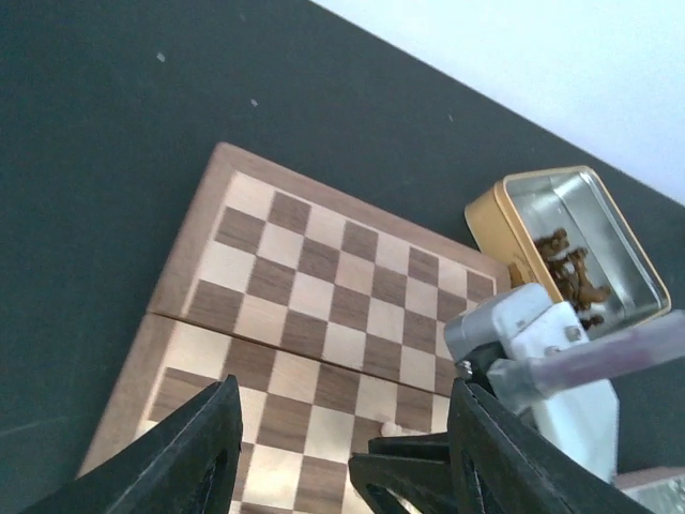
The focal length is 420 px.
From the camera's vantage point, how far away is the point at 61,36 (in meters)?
0.325

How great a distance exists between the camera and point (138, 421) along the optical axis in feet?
0.730

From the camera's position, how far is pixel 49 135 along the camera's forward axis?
0.289 metres

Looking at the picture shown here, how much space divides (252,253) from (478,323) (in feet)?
0.638

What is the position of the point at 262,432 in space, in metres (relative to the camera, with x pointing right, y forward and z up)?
(-0.048, 0.247, -0.102)

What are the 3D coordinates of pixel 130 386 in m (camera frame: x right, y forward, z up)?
(-0.117, 0.227, -0.069)

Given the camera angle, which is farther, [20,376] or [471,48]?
[471,48]

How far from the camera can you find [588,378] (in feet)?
0.343

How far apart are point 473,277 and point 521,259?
0.056 metres

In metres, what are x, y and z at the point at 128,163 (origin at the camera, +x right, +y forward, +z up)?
(-0.158, 0.306, 0.071)

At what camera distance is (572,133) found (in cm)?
64.5

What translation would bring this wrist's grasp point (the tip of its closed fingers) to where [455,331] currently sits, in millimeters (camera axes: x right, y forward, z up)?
(36, 42, 10)

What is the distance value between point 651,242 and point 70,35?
74.6cm

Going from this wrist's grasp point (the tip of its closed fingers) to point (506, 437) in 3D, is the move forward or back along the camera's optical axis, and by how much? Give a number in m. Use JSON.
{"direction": "back", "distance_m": 0.030}

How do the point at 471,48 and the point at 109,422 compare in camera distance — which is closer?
the point at 109,422

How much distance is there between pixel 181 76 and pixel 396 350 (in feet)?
0.960

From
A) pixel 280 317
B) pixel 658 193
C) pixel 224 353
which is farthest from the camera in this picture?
pixel 658 193

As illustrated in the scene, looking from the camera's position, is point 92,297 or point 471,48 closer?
point 92,297

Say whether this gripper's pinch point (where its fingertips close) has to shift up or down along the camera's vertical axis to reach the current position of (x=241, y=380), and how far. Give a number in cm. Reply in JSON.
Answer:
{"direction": "down", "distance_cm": 4.0}

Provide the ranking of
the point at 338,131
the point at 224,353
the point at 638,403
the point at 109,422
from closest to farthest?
the point at 109,422
the point at 224,353
the point at 338,131
the point at 638,403

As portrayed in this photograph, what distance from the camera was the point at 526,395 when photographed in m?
0.115

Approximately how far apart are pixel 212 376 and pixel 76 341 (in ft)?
0.274

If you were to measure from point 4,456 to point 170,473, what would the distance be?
22.4cm

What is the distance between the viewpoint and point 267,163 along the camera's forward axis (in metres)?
0.331

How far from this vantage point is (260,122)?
0.377 metres

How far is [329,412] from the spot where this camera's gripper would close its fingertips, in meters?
0.186

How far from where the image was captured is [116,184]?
0.295 m
